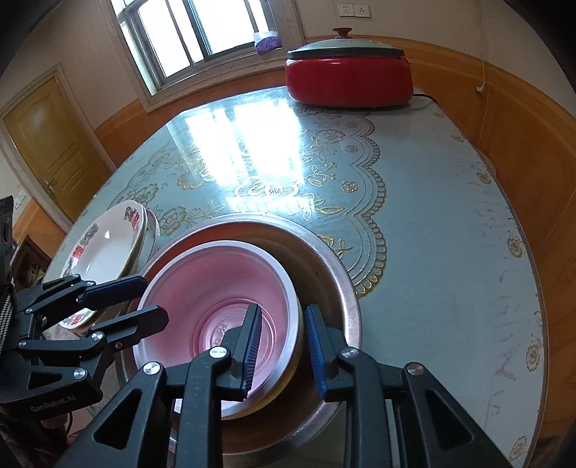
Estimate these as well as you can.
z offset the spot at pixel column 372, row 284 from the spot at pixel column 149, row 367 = 0.11 m
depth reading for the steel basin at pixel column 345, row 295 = 0.11 m
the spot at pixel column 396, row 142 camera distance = 0.29 m
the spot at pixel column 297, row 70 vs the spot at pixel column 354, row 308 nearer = the spot at pixel column 354, row 308
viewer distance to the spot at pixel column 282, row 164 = 0.31 m
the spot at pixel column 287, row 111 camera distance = 0.44 m
